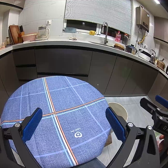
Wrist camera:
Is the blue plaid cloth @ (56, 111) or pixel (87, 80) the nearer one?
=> the blue plaid cloth @ (56, 111)
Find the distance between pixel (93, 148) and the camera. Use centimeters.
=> approx. 20.8 centimeters
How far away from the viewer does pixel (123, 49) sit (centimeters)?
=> approx. 115.1 centimeters
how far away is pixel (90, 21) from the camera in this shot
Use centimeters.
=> approx. 111.6 centimeters
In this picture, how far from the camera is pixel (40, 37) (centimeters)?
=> approx. 95.6 centimeters
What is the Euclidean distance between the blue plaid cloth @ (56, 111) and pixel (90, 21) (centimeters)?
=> approx. 152.5 centimeters
